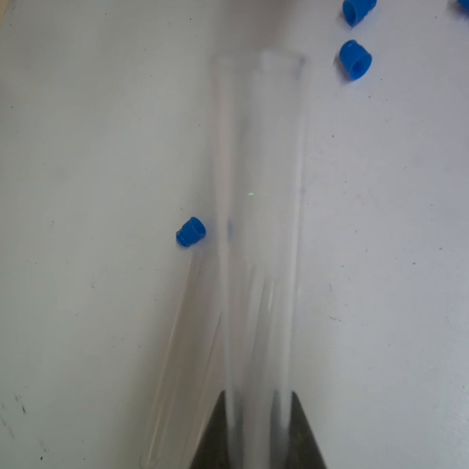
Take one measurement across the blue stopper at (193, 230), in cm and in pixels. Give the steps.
Actual size: about 2.3 cm
Endpoints: (178, 244), (203, 223)
Size in the image = sqrt((203 - 178)^2 + (244 - 223)^2) = 33 px
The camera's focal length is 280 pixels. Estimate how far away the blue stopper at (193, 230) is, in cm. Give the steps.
Depth = focal length * actual size / size in the image = 280 * 2.3 / 33 = 19.5 cm
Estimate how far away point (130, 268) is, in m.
0.24
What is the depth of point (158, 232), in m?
0.23
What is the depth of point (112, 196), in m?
0.26
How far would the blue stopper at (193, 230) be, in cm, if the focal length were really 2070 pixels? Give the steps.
Depth = focal length * actual size / size in the image = 2070 * 2.3 / 33 = 144.3 cm
